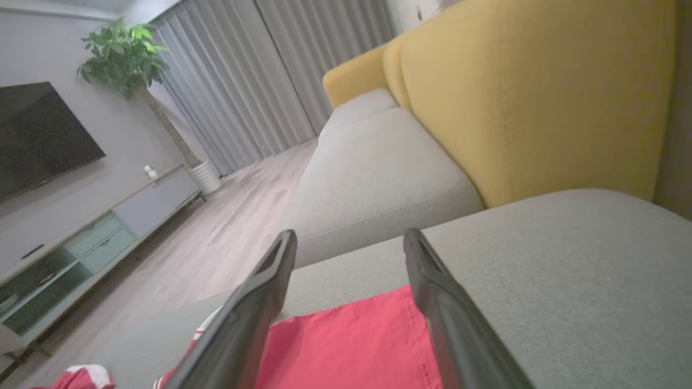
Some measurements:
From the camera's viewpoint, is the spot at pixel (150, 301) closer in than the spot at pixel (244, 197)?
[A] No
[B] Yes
B
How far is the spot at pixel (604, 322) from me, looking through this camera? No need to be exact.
0.2 m
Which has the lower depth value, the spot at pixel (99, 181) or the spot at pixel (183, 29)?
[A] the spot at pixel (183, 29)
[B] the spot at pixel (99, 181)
B
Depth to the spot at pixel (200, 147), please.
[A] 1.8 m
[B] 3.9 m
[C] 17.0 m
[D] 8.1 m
B
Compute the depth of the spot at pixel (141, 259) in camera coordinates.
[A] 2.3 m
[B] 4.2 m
A
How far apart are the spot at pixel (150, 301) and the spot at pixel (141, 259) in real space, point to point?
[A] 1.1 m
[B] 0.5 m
A
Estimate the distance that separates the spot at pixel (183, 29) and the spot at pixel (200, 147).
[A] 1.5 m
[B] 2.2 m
A
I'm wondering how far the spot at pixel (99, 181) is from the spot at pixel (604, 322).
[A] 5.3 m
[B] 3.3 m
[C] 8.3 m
B
